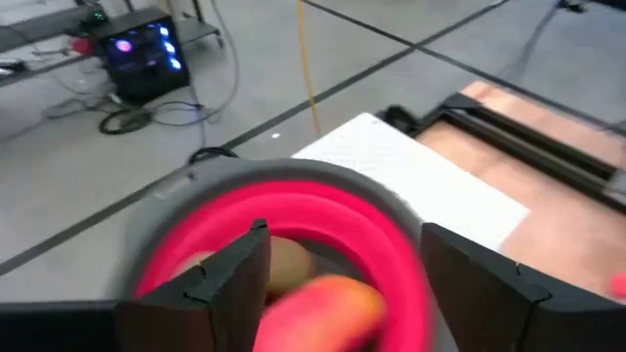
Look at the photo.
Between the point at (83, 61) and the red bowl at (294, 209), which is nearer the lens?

The red bowl at (294, 209).

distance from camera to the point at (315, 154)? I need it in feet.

1.2ft.

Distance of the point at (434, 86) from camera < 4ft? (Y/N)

N.

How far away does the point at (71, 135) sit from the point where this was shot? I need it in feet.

6.5ft.

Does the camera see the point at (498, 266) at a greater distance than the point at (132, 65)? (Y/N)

N.

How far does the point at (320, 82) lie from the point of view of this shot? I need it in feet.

7.4ft.

